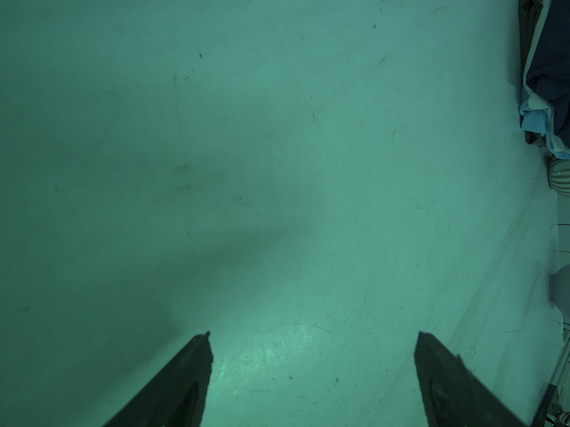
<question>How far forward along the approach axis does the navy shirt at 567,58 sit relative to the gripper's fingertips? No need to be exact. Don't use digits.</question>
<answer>Twenty-nine centimetres</answer>
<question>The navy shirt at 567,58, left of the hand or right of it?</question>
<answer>Right</answer>
